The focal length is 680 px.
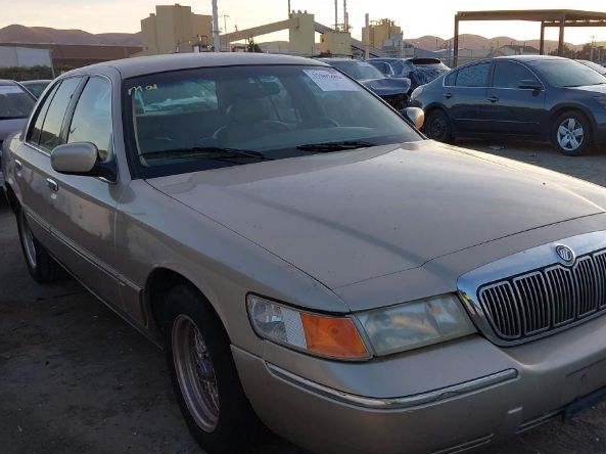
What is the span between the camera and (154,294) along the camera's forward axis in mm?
3078

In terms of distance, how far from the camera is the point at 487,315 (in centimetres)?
216

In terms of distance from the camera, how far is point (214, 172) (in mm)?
3196

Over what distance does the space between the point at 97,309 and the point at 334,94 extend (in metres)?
2.27

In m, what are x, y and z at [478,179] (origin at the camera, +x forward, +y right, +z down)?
(2.99, 0.79, -0.21)

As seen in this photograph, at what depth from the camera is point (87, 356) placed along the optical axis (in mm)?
4042

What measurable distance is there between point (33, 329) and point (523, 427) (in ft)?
11.2

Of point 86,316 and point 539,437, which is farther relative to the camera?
point 86,316

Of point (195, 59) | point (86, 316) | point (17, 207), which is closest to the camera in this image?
point (195, 59)

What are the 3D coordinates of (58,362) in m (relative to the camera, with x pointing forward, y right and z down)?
(3.98, -1.40, 0.78)

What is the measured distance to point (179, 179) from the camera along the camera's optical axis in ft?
10.3

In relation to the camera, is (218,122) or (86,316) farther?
(86,316)

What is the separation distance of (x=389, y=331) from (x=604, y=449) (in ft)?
4.32

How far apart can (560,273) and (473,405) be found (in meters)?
0.62

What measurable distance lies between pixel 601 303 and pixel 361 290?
3.25ft

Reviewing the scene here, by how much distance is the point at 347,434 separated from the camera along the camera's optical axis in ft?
6.73

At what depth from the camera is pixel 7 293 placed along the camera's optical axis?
17.4ft

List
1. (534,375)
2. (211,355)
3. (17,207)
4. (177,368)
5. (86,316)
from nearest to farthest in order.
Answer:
(534,375), (211,355), (177,368), (86,316), (17,207)

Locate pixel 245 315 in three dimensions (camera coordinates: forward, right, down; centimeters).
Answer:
(234, -19, 30)

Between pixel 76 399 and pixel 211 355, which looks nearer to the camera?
pixel 211 355

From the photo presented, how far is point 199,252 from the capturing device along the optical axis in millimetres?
2585

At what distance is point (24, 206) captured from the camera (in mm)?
5087

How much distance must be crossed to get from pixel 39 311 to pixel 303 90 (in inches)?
97.7
